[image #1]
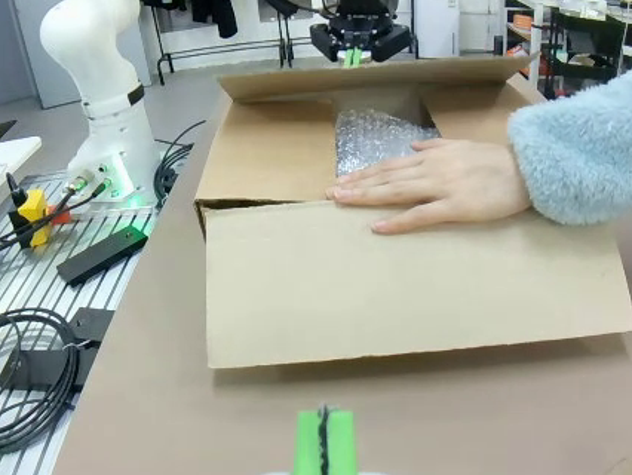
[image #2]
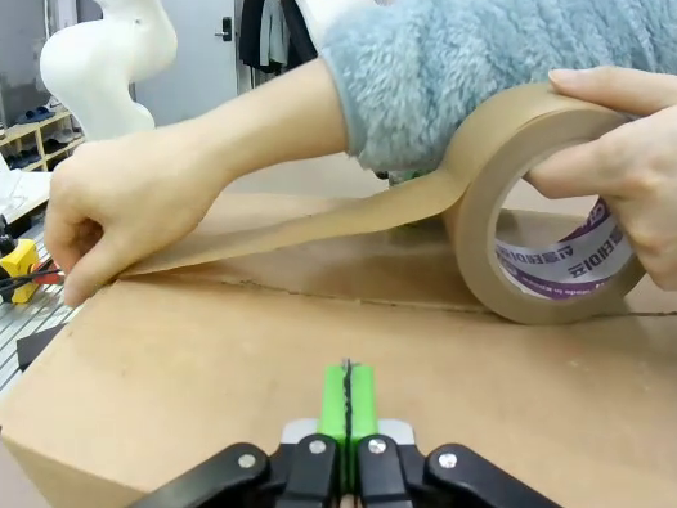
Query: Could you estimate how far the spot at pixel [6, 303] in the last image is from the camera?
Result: Roughly 609 millimeters
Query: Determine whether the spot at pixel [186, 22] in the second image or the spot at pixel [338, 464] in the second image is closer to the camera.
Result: The spot at pixel [338, 464] in the second image
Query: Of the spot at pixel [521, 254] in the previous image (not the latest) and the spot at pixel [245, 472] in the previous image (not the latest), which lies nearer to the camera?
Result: The spot at pixel [245, 472] in the previous image (not the latest)
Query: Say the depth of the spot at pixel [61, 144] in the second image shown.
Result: Roughly 2829 millimeters
